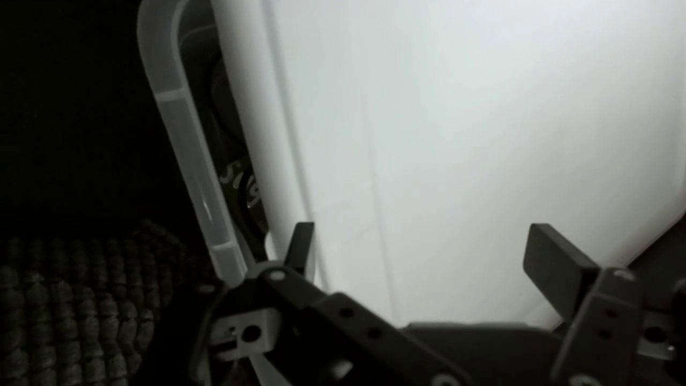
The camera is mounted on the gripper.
> Does the gap between the lens and the translucent bin near (x=187, y=145) exceed 9 cm? (yes/no)
Yes
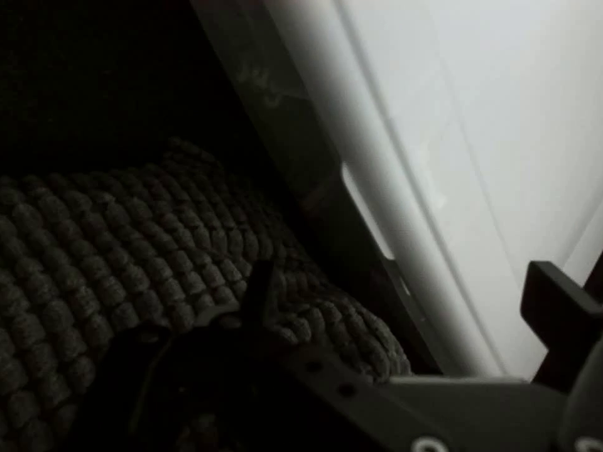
> Does the gap between the lens and the white lid near (x=510, y=137) exceed 40 cm? (yes/no)
No
